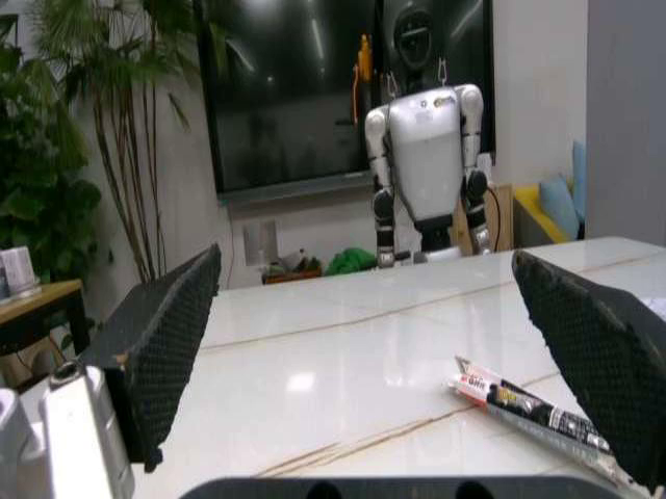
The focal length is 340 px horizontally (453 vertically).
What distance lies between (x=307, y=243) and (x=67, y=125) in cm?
146.8

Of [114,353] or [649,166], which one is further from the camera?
[649,166]

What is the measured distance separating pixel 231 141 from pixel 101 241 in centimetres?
118.2

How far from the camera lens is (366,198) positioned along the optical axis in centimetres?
237.4

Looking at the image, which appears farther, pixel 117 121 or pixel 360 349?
pixel 117 121

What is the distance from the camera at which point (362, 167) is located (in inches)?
88.88

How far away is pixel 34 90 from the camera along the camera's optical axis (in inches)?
70.95

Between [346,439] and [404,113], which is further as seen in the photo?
[404,113]

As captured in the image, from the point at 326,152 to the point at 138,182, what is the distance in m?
1.266

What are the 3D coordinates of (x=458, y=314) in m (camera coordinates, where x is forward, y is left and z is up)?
(0.597, -0.227, -0.086)

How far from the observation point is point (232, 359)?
563 millimetres

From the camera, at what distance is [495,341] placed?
49.7cm

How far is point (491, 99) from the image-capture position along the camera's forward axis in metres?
2.154

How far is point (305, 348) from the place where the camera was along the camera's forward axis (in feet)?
1.845

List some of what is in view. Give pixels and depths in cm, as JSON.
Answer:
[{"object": "wrapper", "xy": [526, 409], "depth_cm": 32.3}]

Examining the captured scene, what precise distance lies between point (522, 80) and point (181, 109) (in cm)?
230.0

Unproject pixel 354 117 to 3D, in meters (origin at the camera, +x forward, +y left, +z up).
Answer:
(2.213, -0.153, 0.653)

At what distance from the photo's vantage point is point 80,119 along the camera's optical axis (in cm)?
220.2
